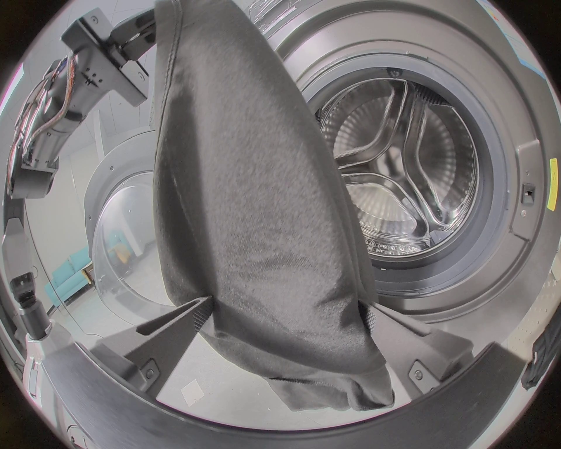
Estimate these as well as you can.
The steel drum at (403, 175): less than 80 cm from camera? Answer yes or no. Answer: Yes
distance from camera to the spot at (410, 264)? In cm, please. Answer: 20.9
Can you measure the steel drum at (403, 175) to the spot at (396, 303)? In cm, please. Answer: 32.9
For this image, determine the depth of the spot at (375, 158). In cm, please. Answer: 36.8
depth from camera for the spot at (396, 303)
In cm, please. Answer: 19.2
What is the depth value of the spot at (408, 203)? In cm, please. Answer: 35.7
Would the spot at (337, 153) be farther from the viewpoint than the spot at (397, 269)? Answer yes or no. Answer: Yes
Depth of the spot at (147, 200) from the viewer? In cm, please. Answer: 22.2
